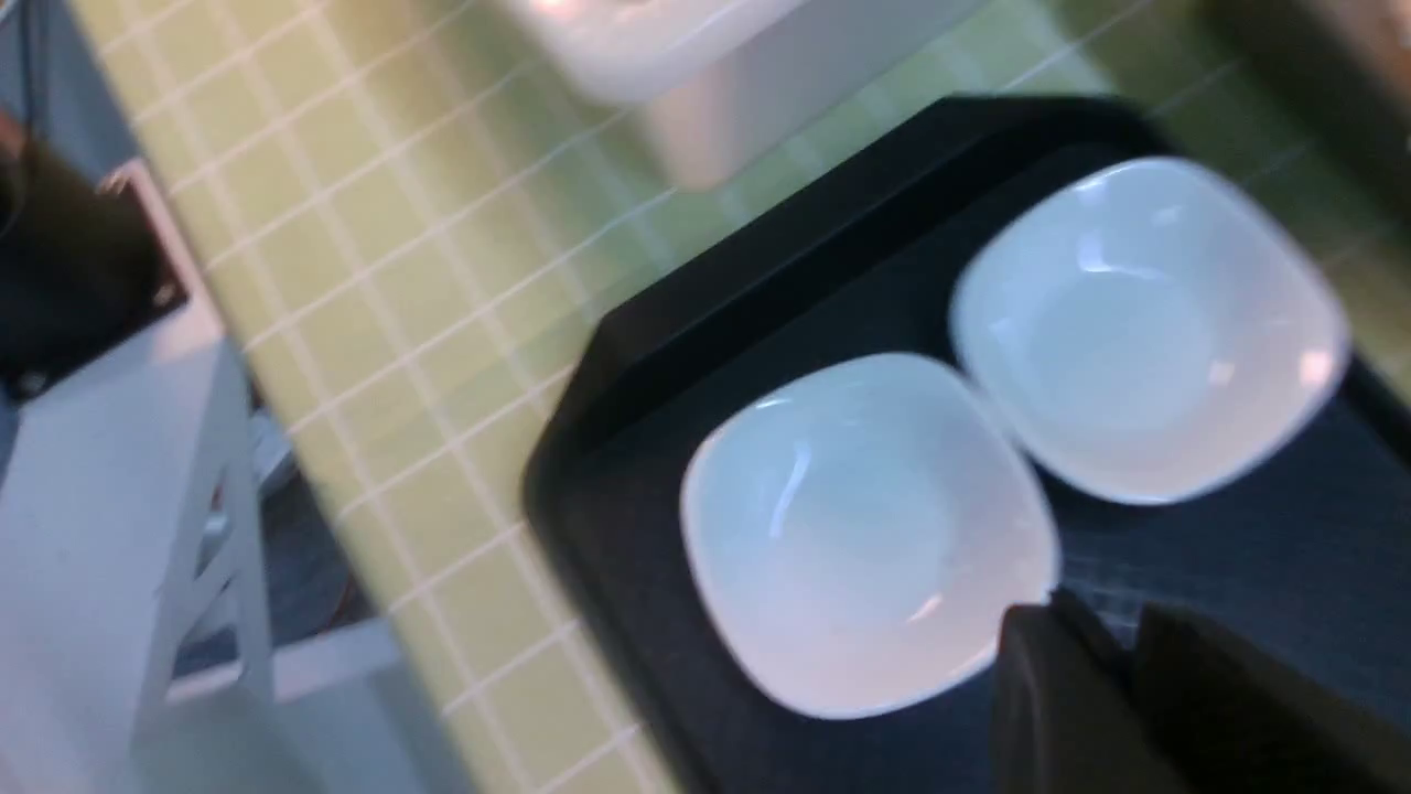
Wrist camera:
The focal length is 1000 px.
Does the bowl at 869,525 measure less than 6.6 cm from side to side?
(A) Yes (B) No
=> B
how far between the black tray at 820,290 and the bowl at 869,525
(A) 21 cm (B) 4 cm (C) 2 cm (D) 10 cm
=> D
